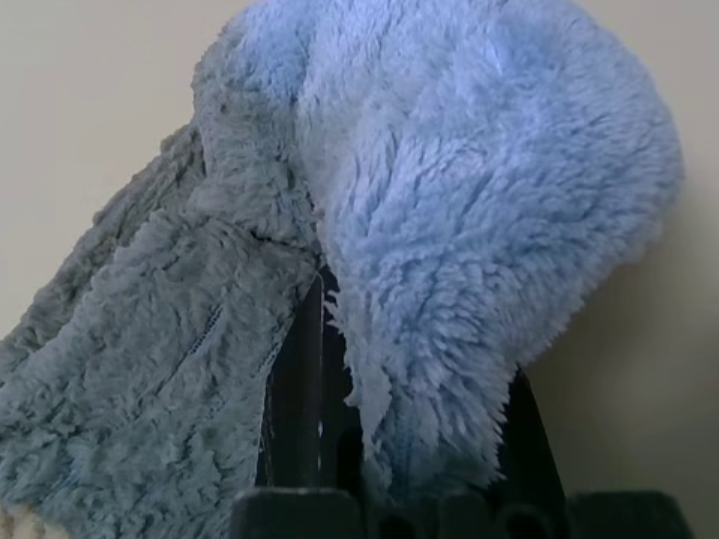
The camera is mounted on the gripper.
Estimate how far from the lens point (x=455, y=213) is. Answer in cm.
approximately 7.6 centimeters
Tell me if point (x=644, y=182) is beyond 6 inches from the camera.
nope
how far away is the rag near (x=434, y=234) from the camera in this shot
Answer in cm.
approximately 7.5 centimeters
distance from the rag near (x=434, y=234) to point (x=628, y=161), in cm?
approximately 2.9 centimeters
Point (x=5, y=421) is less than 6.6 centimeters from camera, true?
nope
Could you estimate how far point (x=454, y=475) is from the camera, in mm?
approximately 71 millimeters
